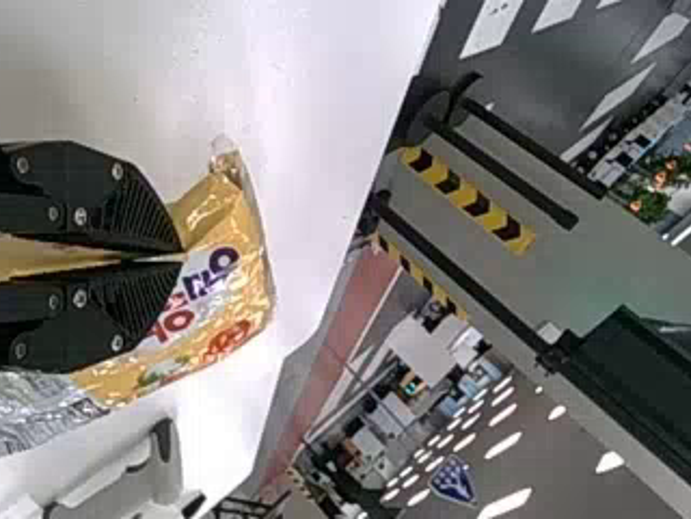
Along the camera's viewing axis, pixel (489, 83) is 275cm out.
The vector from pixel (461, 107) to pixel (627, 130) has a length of 795cm.
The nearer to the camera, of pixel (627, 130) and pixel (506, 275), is pixel (506, 275).
